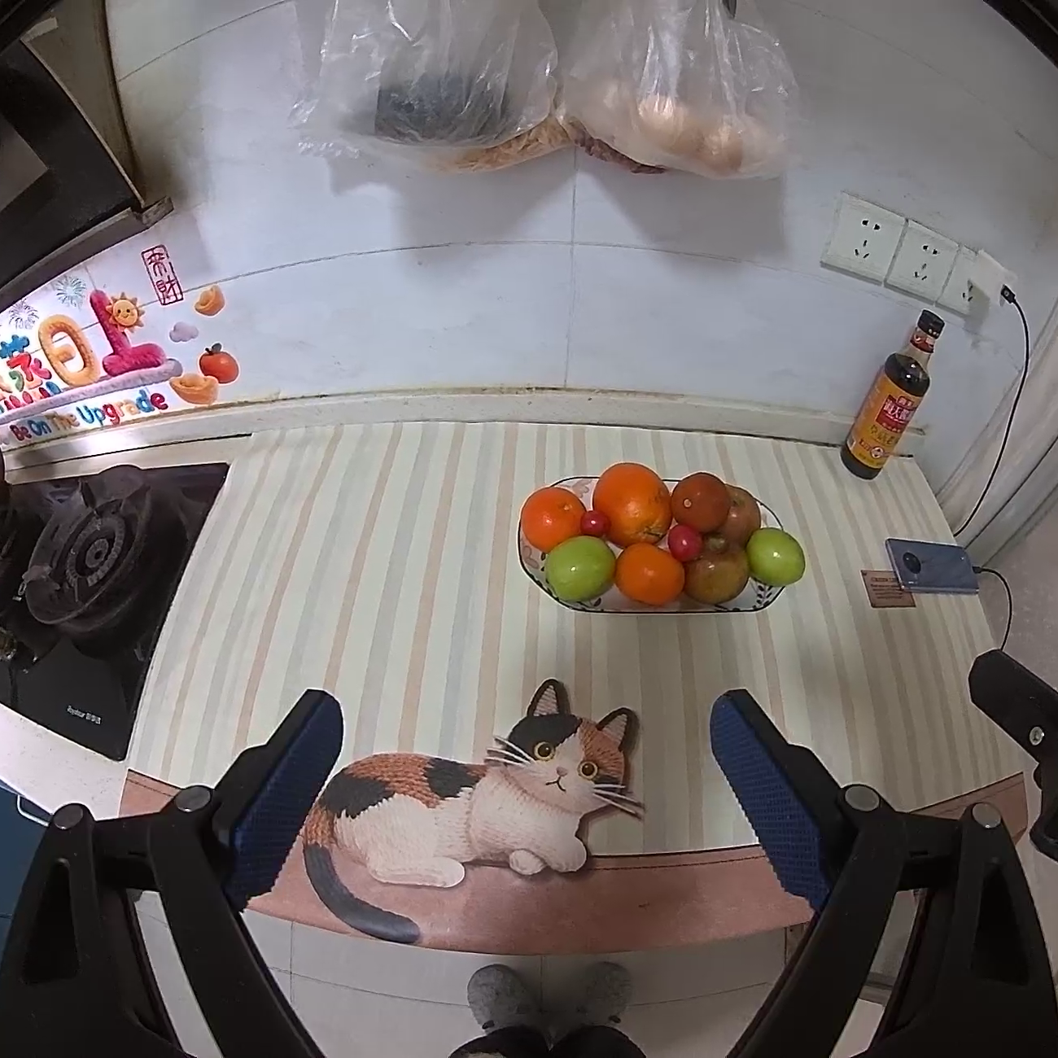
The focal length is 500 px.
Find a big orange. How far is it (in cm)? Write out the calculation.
Position in the image: (631, 494)
Edge pixels: (594, 508), (669, 499)
Apparent span = √((669 − 594)² + (508 − 499)²) = 76 px
Actual span ≈ 6.9 cm
Depth = focal length × actual span ÷ apparent span = 500 × 6.9 ÷ 76 = 45.4 cm
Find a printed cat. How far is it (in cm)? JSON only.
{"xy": [413, 817], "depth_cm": 35.3}
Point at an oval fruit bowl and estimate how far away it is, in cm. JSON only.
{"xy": [757, 596], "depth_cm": 44.2}
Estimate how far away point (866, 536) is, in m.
0.502
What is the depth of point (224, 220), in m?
0.363
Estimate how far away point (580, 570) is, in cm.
40.9
